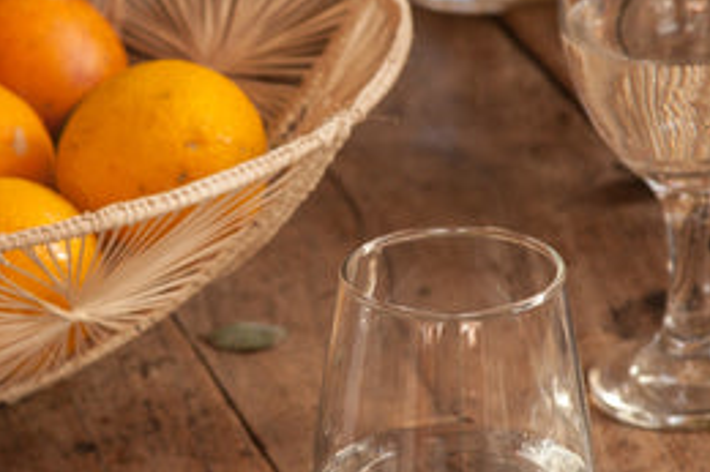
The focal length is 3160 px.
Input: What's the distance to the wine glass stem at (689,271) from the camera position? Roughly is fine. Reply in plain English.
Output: The distance between the camera and the wine glass stem at (689,271) comes out to 100 cm.
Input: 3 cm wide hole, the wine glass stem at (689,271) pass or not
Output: Yes.
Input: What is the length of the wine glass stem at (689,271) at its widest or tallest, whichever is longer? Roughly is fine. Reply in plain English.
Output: Measured end to end, the wine glass stem at (689,271) is approximately 5 cm.
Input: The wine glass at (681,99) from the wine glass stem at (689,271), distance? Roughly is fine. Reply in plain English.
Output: Between the wine glass at (681,99) and the wine glass stem at (689,271), the distance is 8 cm.
